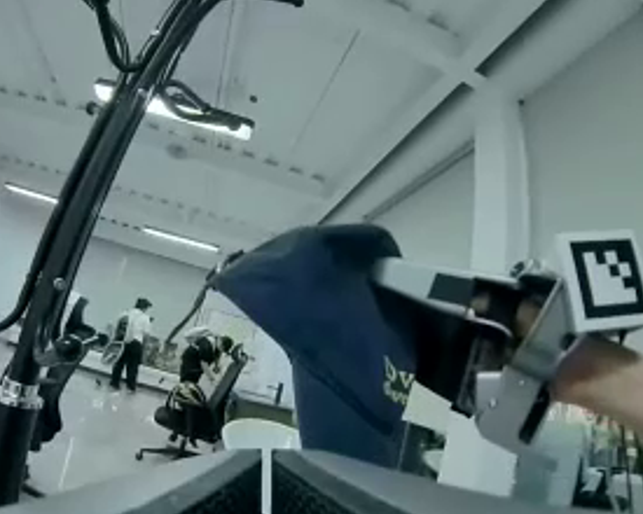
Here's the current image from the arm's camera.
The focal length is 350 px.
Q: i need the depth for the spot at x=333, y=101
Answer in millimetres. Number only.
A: 2486
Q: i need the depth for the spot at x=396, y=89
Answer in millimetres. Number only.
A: 2281
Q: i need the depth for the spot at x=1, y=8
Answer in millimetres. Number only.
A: 1657
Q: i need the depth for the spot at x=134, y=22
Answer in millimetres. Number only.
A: 1912
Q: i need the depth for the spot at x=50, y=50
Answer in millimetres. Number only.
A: 2118
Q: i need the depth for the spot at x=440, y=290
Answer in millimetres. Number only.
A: 243
